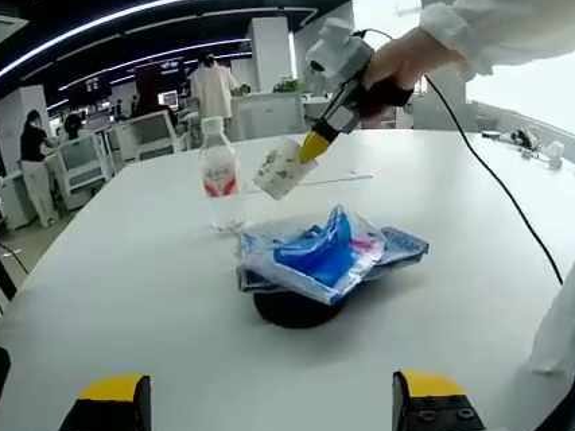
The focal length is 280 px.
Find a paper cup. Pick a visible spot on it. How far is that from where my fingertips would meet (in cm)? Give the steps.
Where the fingertips would meet: pixel (266, 361), depth ≈ 12.4 cm
Paper cup: pixel (282, 170), depth ≈ 38.4 cm
Forward = object depth - fingertip depth = 38.4 - 12.4 = 26.0 cm
Right of the fingertips ≈ 1.7 cm
Down from the fingertips ≈ -16.4 cm
Distance = √(forward² + right² + down²) = √(26.0² + 1.7² + (-16.4)²) = 30.8 cm
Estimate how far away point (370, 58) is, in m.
0.28
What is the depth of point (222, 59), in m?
4.96
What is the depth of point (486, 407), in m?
0.16
